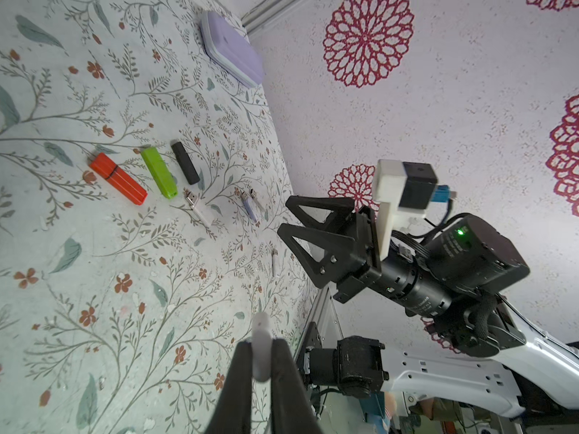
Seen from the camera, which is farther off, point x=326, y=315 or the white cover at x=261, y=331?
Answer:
Point x=326, y=315.
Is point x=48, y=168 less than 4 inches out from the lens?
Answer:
No.
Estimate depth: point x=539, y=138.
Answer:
Approximately 595 millimeters.
